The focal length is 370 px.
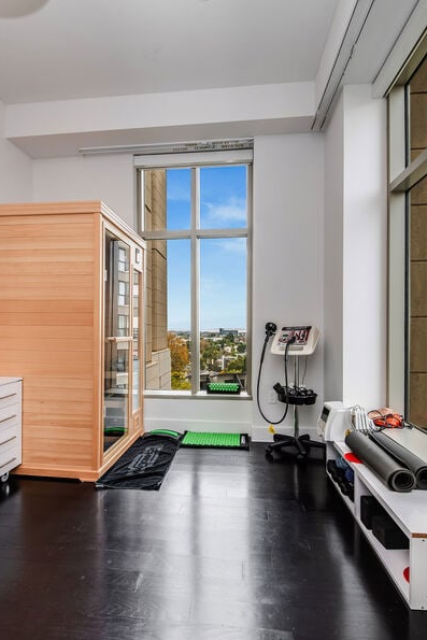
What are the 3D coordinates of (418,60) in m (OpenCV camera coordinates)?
(1.35, -1.71, 2.59)

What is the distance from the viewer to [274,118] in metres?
3.55

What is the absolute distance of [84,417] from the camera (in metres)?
2.70

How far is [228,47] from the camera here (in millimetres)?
3092

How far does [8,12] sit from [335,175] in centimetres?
281

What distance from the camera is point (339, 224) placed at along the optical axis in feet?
10.4

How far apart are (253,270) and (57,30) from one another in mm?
2577

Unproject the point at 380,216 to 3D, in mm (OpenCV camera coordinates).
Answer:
(1298, -801, 2988)

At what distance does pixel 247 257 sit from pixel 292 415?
69.8 inches

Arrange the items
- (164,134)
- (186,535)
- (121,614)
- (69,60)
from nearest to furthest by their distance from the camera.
(121,614) < (186,535) < (69,60) < (164,134)

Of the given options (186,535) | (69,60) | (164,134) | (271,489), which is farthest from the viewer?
(164,134)

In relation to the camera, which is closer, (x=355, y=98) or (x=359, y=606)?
(x=359, y=606)

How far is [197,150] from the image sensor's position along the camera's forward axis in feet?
13.3

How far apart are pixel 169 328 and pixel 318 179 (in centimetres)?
223

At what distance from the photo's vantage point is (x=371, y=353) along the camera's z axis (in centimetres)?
298

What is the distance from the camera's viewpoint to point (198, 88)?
359 centimetres

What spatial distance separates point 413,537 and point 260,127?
11.6ft

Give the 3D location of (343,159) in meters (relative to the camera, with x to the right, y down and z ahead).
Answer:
(1.04, -1.28, 3.07)

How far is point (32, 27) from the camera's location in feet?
9.24

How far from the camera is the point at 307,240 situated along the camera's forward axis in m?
3.84

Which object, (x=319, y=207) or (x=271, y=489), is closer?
(x=271, y=489)

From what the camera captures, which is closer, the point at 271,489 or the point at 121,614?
the point at 121,614

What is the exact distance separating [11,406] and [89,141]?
9.11 feet
